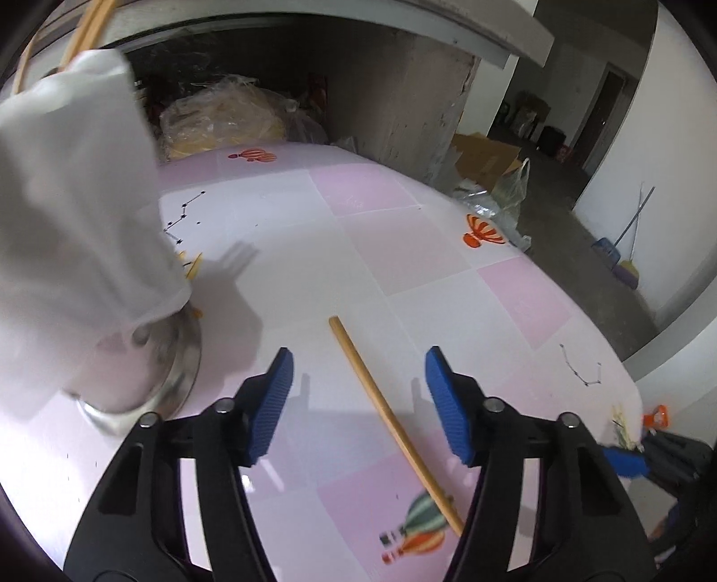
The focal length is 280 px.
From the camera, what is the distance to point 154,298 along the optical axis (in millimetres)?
91

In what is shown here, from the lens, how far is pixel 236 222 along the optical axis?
0.225 m

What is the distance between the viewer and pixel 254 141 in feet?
1.034

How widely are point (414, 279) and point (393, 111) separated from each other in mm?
260

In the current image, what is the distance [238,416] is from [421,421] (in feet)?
0.391

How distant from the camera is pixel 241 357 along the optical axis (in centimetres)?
15.5

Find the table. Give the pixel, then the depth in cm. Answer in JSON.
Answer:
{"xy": [403, 251], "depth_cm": 24.2}

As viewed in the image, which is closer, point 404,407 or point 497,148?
point 404,407

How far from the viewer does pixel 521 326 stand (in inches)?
8.48

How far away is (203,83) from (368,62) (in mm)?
276

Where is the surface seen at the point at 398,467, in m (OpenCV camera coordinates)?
(0.022, 0.104, 0.131)

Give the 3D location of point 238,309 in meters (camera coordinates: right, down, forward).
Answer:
(-0.083, 0.017, 0.175)

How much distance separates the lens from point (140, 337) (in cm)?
9.6

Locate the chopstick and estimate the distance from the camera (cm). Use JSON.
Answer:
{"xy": [389, 419], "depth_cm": 14.5}

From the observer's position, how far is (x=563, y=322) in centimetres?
23.1

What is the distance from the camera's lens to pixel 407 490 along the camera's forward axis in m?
0.122

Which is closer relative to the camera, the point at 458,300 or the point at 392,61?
the point at 458,300

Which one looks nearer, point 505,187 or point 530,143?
point 505,187

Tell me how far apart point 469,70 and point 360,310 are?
0.398 metres
